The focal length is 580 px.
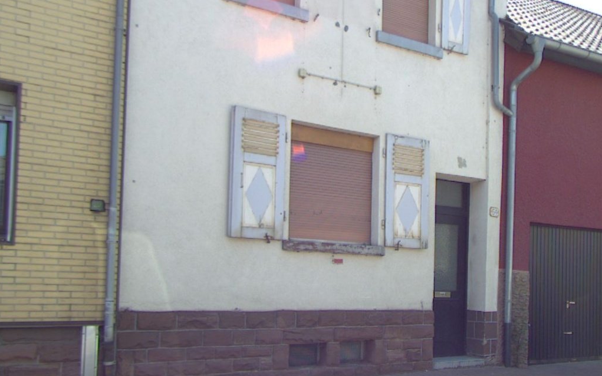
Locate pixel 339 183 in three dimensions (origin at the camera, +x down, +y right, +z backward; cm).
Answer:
(-5, 50, -754)

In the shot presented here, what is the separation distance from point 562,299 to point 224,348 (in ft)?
19.7

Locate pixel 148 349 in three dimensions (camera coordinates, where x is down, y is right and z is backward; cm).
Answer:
(162, -157, -595)

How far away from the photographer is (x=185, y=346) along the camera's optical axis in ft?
20.2

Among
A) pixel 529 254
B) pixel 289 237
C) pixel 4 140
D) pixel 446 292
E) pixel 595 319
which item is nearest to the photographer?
pixel 4 140

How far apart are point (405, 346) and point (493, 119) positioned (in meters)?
3.55

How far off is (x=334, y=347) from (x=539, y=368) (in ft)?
10.7

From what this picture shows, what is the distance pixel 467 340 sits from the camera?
329 inches

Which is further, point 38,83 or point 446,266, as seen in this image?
point 446,266

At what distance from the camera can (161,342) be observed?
607 centimetres

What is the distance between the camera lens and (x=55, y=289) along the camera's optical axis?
221 inches

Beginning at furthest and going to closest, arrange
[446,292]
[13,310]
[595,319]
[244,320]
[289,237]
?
[595,319]
[446,292]
[289,237]
[244,320]
[13,310]

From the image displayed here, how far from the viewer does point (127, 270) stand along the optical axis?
604cm

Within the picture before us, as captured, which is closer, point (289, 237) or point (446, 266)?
point (289, 237)

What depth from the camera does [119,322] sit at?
5868 mm

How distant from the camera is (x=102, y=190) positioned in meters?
5.96

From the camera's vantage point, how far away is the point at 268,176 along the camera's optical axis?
269 inches

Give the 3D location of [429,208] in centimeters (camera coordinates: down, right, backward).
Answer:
(27, 178, -796)

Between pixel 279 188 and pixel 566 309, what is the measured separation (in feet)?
18.5

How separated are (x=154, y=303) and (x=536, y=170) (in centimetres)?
614

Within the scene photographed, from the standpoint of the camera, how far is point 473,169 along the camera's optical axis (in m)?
8.43

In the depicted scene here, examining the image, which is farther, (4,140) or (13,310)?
(4,140)

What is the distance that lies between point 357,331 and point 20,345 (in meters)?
3.78
